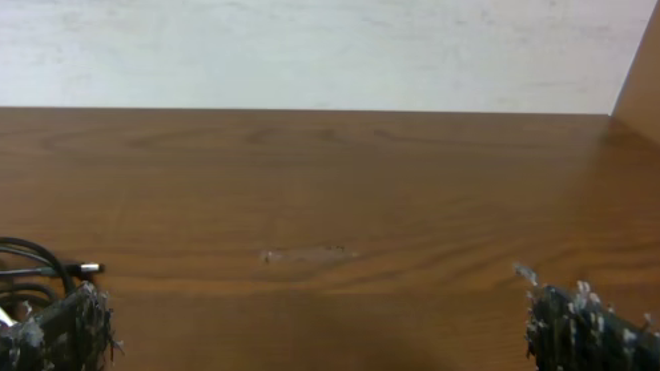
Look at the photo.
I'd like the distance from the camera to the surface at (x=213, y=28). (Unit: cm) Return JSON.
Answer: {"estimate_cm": 54.5}
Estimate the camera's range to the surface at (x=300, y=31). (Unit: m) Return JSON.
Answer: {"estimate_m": 0.563}
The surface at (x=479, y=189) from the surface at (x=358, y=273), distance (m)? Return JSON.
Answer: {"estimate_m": 0.198}
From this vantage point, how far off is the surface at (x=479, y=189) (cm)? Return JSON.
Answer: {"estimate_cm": 47.6}
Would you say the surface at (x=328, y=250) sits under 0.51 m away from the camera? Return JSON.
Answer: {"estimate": true}
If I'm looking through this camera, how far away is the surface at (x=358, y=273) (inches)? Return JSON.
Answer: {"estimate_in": 13.8}
